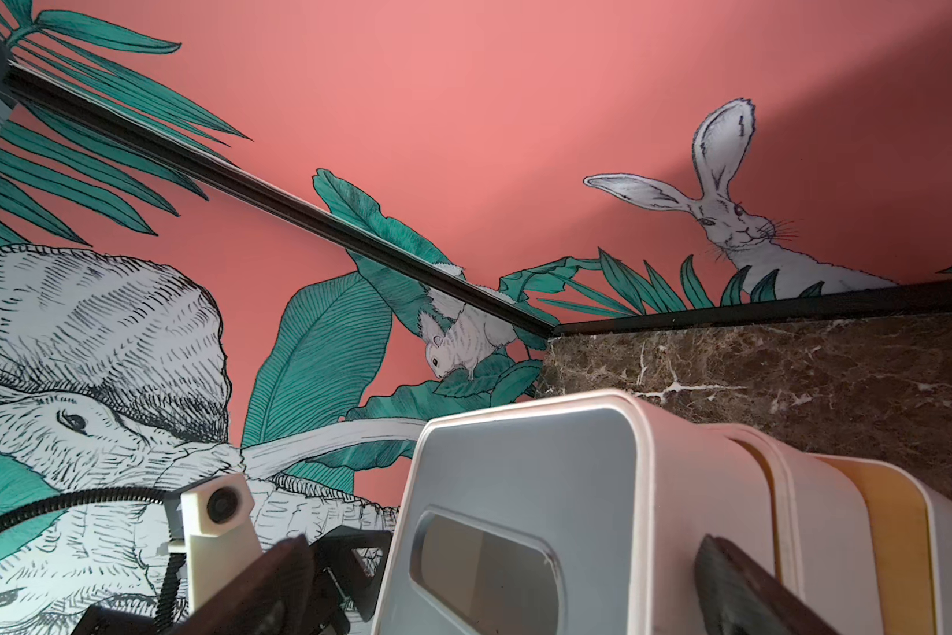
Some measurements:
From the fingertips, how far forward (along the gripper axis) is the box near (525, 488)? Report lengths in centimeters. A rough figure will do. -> 4
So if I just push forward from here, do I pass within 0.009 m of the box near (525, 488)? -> No
